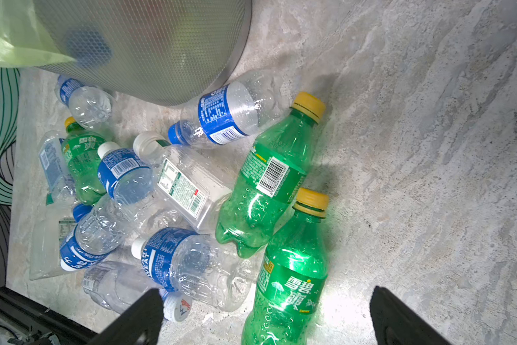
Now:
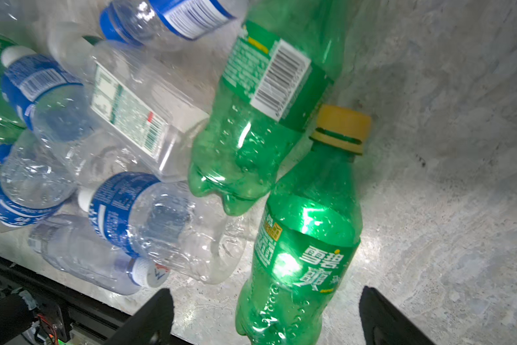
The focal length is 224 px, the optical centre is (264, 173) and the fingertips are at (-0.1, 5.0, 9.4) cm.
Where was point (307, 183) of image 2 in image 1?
[291, 235]
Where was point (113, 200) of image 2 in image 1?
[161, 246]
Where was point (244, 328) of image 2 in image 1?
out of view
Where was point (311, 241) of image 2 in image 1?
[292, 273]
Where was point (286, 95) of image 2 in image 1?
[276, 183]
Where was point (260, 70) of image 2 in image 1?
[261, 170]
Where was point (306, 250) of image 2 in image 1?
[289, 279]
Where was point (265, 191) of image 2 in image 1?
[265, 241]
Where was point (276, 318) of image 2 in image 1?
[270, 333]
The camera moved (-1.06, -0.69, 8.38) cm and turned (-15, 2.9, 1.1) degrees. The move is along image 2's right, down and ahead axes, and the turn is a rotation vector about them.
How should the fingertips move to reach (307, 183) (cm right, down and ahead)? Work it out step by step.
Match in image 1: (291, 235)
Lens distortion: small
With the camera's turn undone = (291, 235) rotated by (15, -2.9, -1.1) degrees = (279, 174)
Parallax in x = 279 - 307 = -28 px
Pixels from centre = 279 - 264 = 15 px
Depth = (focal length * move right - pixels from centre * move ahead) / parallax = (224 * (-1.06) - 15 * 8.38) / (-28) = (-237.44 - 125.7) / (-28) = -363.14 / (-28) = 13.0 cm
Right of the camera = (x - centre x) * depth / focal length = (307 - 264) * 13.0 / 224 = 2.5 cm
Down from the camera = (y - centre y) * depth / focal length = (183 - 173) * 13.0 / 224 = 0.6 cm
From the fingertips = (right, down, depth) - fingertips = (2.5, 0.6, 13.0) - (-0.1, 5.0, 9.4) = (2.6, -4.4, 3.6) cm
Would the fingertips close on that exact spot? no
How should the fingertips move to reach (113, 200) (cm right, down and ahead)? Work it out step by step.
Match in image 1: (161, 246)
Lens distortion: small
With the camera's turn undone = (161, 246) rotated by (15, -2.9, -1.1) degrees = (153, 188)
Parallax in x = 153 - 113 = 40 px
Pixels from centre = 153 - 264 = -111 px
Depth = (focal length * move right - pixels from centre * move ahead) / parallax = (224 * (-1.06) - (-111) * 8.38) / 40 = (-237.44 - (-930.18)) / 40 = 692.74 / 40 = 17.3 cm
Right of the camera ~ -11.8 cm
Down from the camera ~ 1.9 cm
From the fingertips = (right, down, depth) - fingertips = (-11.8, 1.9, 17.3) - (-0.1, 5.0, 9.4) = (-11.7, -3.1, 7.9) cm
Would the fingertips close on that exact spot? no
